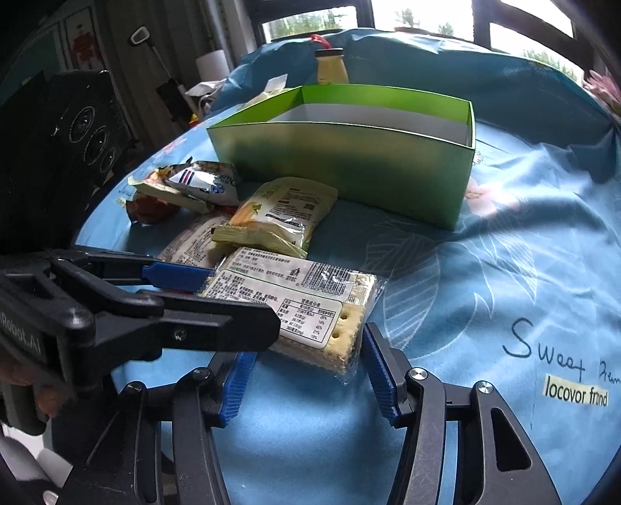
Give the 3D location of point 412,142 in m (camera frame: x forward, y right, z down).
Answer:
(0.132, 0.069, -0.081)

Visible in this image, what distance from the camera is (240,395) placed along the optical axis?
3.28 inches

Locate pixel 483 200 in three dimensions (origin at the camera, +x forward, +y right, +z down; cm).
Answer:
(17.0, 15.9, -5.9)

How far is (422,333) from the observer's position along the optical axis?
0.388 ft

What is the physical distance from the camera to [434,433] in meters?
0.048

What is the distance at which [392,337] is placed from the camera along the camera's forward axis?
0.121 metres

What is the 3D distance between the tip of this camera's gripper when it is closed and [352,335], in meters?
0.029

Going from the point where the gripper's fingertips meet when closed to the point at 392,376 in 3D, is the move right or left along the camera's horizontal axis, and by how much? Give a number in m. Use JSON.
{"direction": "right", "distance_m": 0.029}

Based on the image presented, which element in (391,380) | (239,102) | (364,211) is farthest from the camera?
(239,102)

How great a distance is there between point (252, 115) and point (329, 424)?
345 mm

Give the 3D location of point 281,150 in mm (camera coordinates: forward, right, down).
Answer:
(204, -24, -106)

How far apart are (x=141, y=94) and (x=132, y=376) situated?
2.446 m

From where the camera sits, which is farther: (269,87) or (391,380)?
(269,87)

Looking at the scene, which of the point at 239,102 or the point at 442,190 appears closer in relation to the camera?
the point at 442,190

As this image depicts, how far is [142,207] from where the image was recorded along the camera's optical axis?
201 mm

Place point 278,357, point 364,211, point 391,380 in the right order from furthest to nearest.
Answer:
point 364,211 > point 278,357 > point 391,380

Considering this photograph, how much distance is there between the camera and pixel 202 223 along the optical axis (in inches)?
8.06

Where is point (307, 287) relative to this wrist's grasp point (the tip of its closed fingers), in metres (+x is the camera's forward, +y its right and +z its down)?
(0.003, -0.001, -0.025)

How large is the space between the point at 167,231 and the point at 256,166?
0.118 metres

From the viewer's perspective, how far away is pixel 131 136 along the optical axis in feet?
5.396

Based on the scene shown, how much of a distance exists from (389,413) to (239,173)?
275mm

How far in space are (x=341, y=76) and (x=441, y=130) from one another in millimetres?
285

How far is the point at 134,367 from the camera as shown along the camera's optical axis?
0.126 metres

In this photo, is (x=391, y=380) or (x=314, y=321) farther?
(x=314, y=321)

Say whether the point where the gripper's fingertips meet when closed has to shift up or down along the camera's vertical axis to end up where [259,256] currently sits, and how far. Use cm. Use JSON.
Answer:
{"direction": "up", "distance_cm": 4.2}

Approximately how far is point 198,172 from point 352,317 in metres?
0.198

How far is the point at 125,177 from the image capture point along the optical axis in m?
0.415
